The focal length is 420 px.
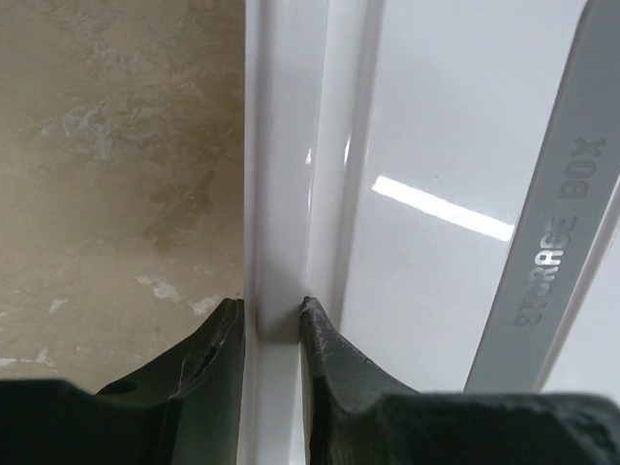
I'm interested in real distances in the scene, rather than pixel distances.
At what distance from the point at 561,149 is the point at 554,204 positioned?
1.9 cm

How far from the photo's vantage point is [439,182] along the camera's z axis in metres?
0.127

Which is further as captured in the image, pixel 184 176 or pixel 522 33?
pixel 184 176

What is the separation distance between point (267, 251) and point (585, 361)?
0.490 feet

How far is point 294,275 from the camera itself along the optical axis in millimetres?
129

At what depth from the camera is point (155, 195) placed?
0.303 m

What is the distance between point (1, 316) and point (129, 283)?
0.080m

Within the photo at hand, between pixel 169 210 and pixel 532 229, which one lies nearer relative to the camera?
pixel 532 229

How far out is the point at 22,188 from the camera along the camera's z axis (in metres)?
0.255

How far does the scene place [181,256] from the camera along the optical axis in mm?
322

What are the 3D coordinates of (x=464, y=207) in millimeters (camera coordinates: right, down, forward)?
(48, -8, 132)

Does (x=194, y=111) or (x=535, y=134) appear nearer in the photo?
(x=535, y=134)

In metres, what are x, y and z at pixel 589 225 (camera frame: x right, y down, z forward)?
(0.096, -0.003, 0.146)

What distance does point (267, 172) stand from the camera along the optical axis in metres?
0.117

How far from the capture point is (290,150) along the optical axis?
11.4 cm

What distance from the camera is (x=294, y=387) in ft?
0.499

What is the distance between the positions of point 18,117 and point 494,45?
266 millimetres
